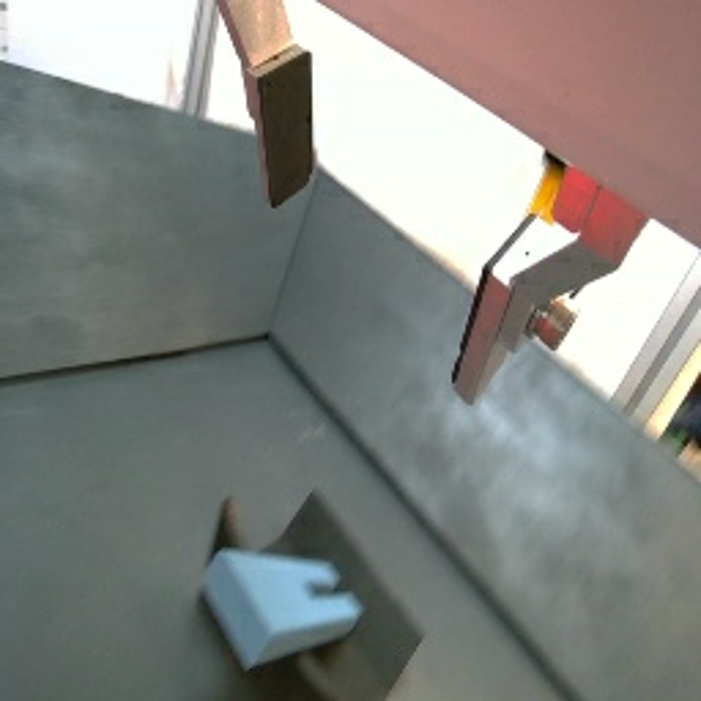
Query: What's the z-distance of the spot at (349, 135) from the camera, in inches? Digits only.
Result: 28.8
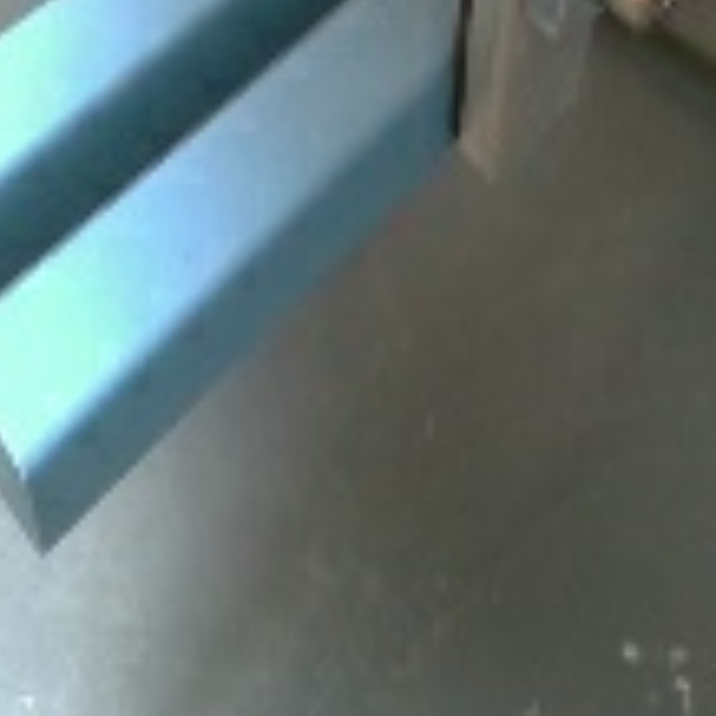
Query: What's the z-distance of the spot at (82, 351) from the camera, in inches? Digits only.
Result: 4.2
